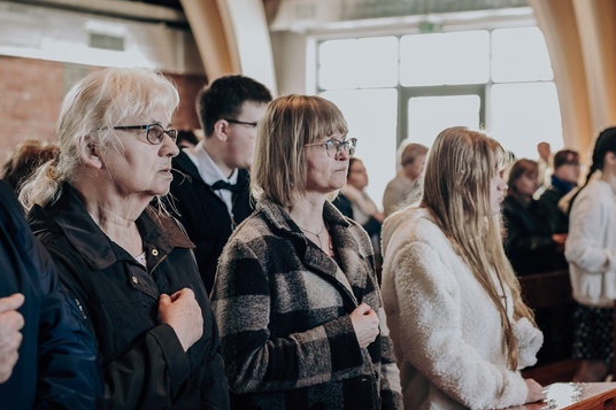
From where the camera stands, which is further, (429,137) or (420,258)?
(429,137)

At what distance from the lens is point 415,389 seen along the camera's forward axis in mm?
2904

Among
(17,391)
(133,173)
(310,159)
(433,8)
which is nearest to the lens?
(17,391)

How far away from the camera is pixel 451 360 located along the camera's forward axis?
2.69 m

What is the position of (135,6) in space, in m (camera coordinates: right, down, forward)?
(-2.26, -2.60, 12.82)

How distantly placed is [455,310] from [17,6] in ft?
32.4

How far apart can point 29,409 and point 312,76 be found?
41.8ft

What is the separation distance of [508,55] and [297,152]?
1071 cm

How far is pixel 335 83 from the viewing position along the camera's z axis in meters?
14.1

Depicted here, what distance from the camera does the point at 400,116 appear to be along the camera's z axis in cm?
1351

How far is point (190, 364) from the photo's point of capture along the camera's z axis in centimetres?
201

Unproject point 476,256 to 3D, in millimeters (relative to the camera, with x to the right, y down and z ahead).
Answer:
(501, 154, 2903)

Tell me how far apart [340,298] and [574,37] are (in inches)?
360

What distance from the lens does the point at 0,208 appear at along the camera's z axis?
66.8 inches

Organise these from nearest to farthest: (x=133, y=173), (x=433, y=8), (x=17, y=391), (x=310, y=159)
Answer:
1. (x=17, y=391)
2. (x=133, y=173)
3. (x=310, y=159)
4. (x=433, y=8)

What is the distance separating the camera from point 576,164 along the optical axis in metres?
7.28

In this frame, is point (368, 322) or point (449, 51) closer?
point (368, 322)

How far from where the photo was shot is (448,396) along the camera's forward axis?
281cm

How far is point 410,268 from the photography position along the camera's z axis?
2798mm

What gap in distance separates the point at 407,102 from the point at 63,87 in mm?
4568

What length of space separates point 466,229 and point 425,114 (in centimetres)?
1061

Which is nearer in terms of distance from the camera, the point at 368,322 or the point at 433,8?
the point at 368,322

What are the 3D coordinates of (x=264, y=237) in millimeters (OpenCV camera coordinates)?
(-107, 80, 2442)
